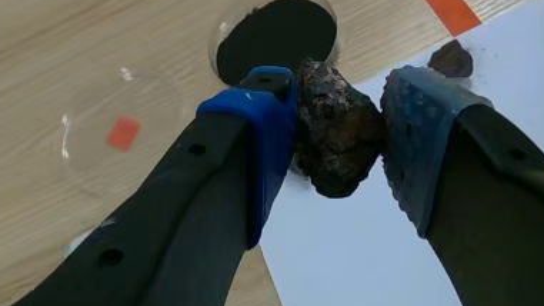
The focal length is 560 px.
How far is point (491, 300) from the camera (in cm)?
10.2
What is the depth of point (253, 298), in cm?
29.7
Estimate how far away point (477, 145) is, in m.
0.104
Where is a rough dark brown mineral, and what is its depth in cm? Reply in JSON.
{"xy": [336, 125], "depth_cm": 14.1}
